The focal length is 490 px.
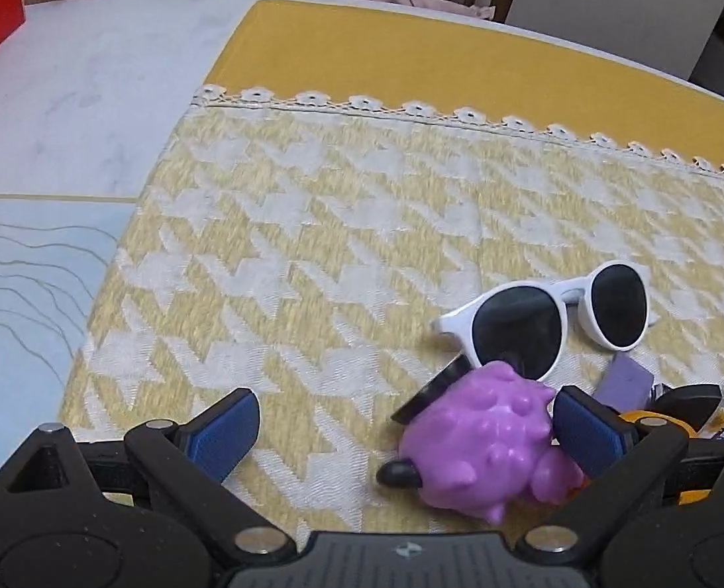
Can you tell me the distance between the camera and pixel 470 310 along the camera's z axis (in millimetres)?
186

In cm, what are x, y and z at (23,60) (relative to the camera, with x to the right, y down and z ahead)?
(-30.1, -19.6, 32.1)

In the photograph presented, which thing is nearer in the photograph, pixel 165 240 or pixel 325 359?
pixel 325 359

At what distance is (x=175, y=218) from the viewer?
229mm

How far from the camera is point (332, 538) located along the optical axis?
2.29 inches

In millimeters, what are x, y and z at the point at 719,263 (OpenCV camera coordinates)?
(231, -18, 261)

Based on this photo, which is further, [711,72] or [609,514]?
[711,72]

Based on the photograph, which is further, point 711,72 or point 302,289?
point 711,72

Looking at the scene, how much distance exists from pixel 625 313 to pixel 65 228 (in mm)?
280

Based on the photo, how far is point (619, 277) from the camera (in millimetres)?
211

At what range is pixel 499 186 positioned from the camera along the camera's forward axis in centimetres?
27.1

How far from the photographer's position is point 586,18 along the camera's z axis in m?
1.009

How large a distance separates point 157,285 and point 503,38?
1.257 ft

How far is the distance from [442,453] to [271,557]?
0.291ft

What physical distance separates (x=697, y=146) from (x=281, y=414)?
1.339 ft

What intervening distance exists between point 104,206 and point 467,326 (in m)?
0.190

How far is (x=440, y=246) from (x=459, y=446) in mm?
123

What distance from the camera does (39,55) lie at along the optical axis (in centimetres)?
32.5

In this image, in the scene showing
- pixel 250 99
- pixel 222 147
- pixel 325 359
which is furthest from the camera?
pixel 250 99

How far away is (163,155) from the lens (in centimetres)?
25.7

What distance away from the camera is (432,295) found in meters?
0.219

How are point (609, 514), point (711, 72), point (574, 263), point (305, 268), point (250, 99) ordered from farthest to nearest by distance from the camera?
point (711, 72) > point (250, 99) > point (574, 263) > point (305, 268) > point (609, 514)

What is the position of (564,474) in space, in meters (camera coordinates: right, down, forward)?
(0.058, 0.053, 0.129)
